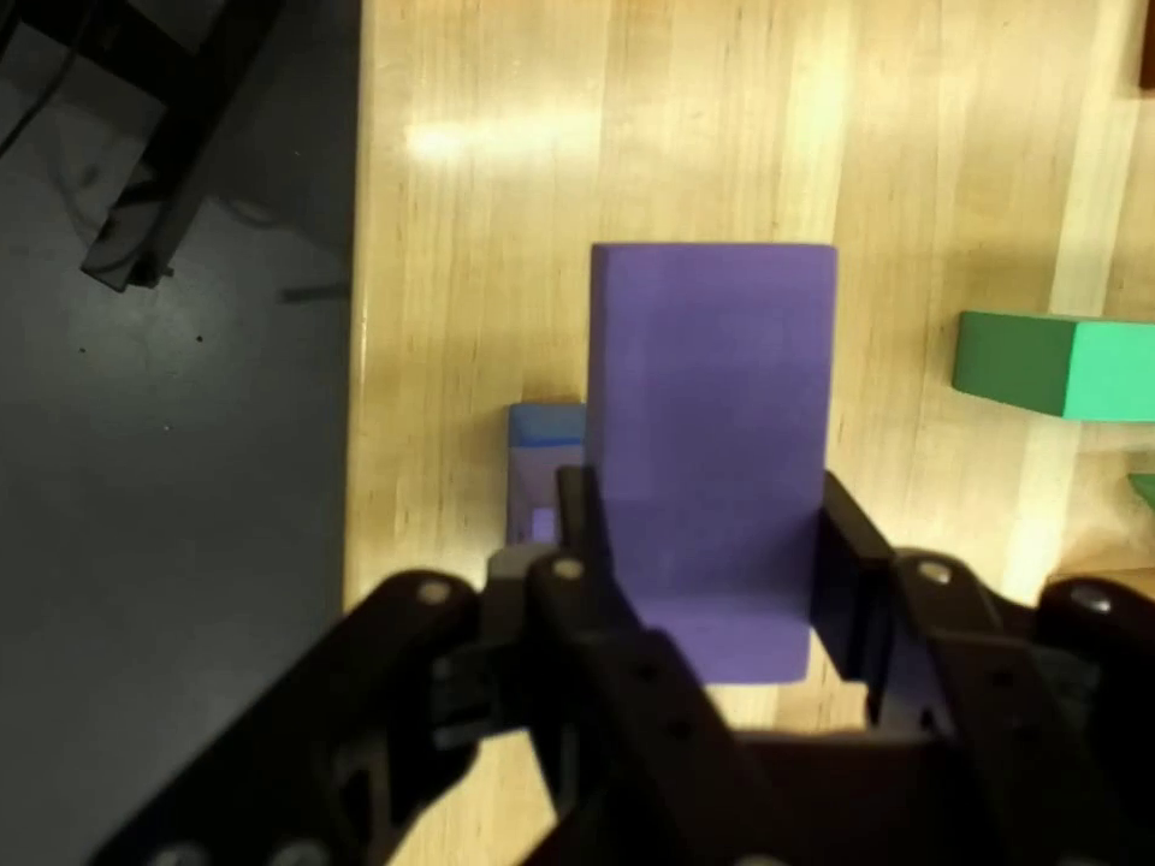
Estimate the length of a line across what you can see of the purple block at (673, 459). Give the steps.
Actual size ≈ 4.1 cm
Edges: (587, 457), (823, 465)
Size in pixels = √((823 − 587)² + (465 − 457)²) = 236 px
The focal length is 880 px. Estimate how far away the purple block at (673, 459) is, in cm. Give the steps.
Distance from the camera = focal length × actual size / size in pixels = 880 × 4.1 / 236 = 15.3 cm
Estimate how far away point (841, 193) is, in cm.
38.6
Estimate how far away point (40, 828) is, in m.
1.420
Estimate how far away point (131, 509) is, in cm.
135.6
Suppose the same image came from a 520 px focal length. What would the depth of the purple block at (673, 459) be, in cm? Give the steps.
Distance from the camera = focal length × actual size / size in pixels = 520 × 4.1 / 236 = 9.0 cm
